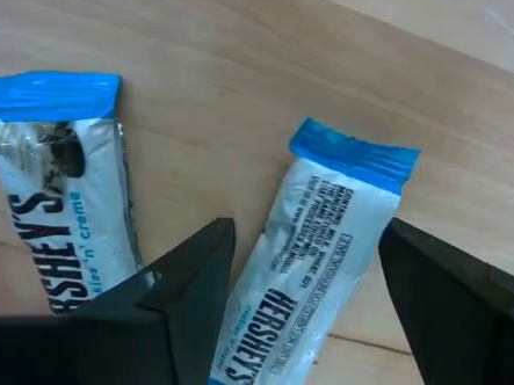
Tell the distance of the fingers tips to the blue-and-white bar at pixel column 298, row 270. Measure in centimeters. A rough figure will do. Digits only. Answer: 1
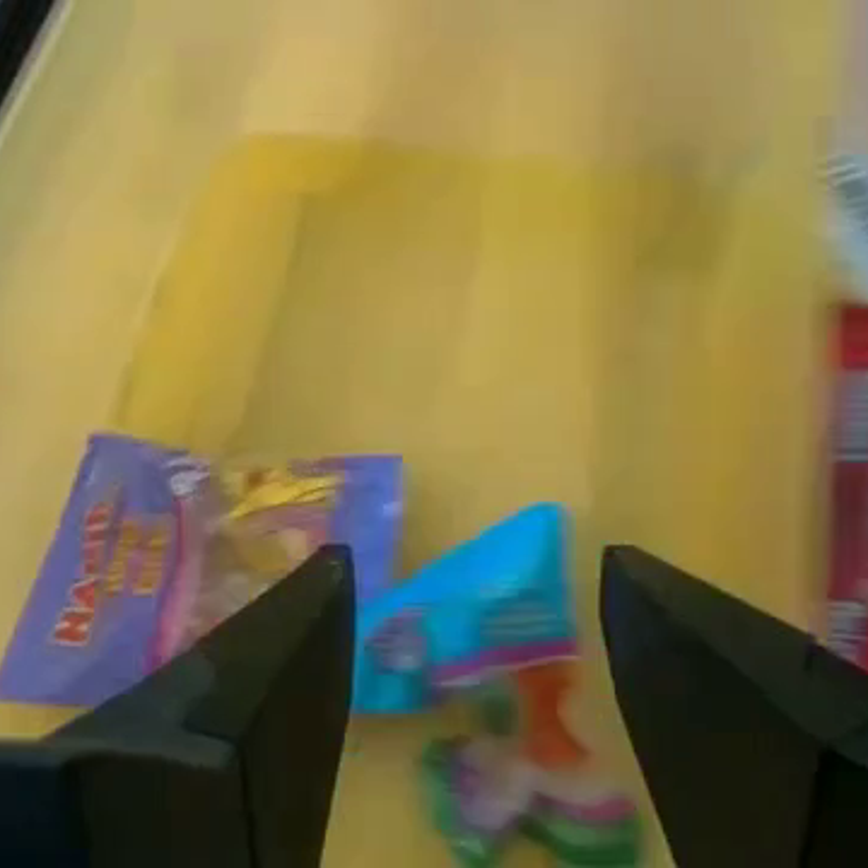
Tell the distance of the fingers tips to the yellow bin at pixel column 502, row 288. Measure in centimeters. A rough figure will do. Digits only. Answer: 13
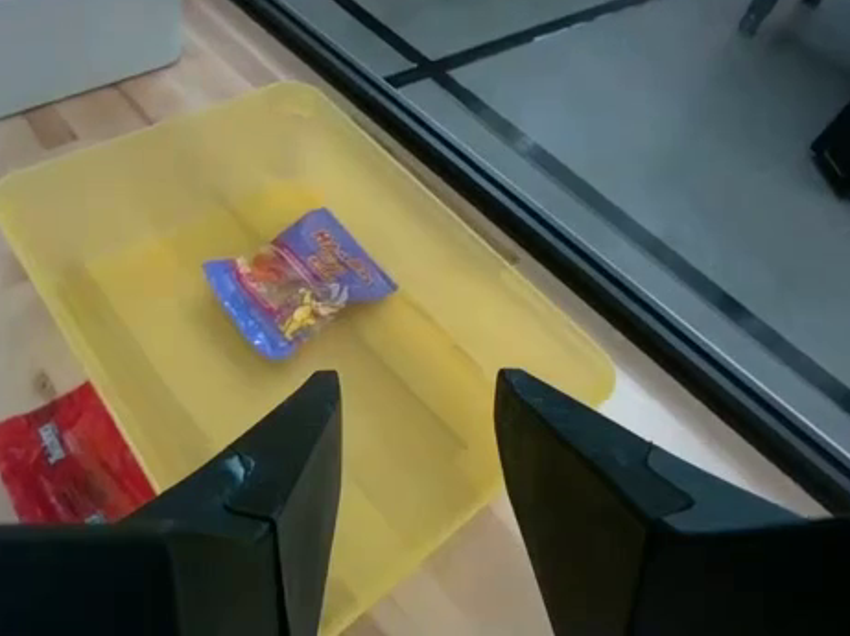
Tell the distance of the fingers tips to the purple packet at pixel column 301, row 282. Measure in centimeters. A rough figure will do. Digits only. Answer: 23
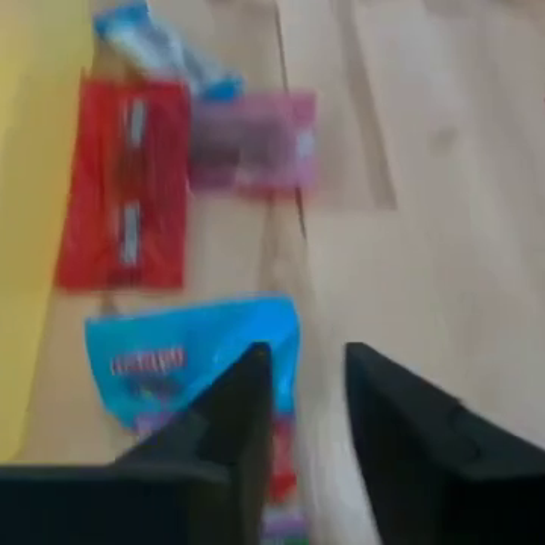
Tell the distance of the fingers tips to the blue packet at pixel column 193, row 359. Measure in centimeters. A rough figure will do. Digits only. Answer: 5
